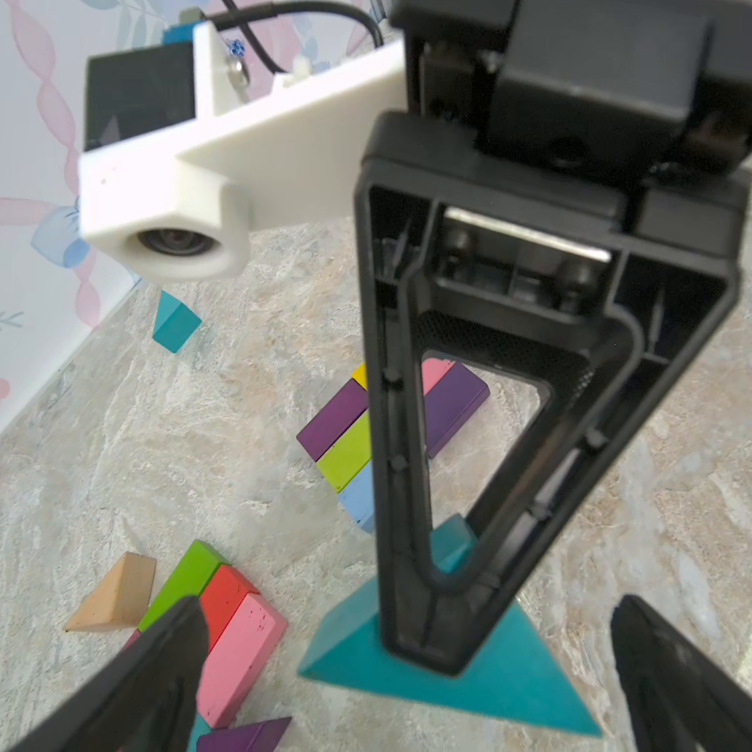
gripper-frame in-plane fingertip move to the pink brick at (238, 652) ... left 103 mm / down 180 mm
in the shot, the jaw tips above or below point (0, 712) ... above
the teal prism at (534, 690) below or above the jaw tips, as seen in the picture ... below
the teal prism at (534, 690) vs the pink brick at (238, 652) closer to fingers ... the teal prism
